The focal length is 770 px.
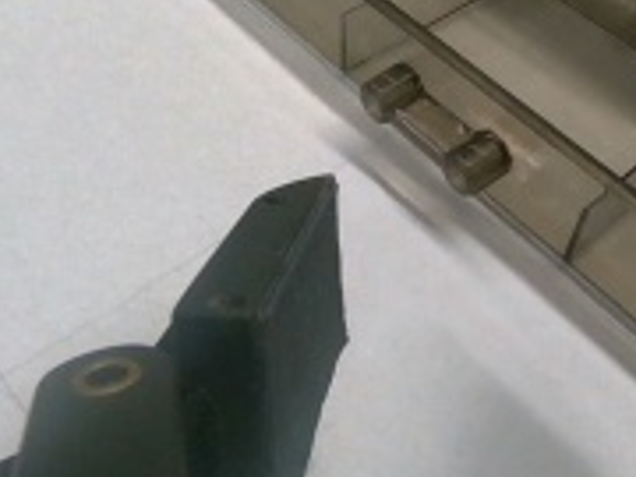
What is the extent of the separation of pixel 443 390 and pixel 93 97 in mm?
104

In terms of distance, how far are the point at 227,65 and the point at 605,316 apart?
10.6 cm

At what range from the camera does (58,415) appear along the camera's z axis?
0.224 feet

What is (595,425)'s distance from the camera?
135 mm

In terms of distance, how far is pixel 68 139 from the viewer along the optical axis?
0.177 meters

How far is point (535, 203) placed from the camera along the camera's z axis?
14.9 cm

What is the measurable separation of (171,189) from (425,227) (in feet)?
0.176

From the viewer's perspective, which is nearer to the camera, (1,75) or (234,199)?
(234,199)

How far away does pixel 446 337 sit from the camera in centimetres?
14.6

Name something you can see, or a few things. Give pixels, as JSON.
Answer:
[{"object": "small clear bar handle", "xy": [432, 128]}]

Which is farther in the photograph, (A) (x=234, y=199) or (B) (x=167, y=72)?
(B) (x=167, y=72)

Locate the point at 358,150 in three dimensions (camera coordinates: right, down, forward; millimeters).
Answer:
(10, -20, 174)

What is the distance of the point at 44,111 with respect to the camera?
18.2 cm

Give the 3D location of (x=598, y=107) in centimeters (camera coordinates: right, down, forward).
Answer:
(7.0, -3.2, 18.1)

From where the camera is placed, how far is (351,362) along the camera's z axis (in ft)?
0.474

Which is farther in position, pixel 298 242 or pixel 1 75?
pixel 1 75

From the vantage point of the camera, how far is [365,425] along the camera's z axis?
0.137 m
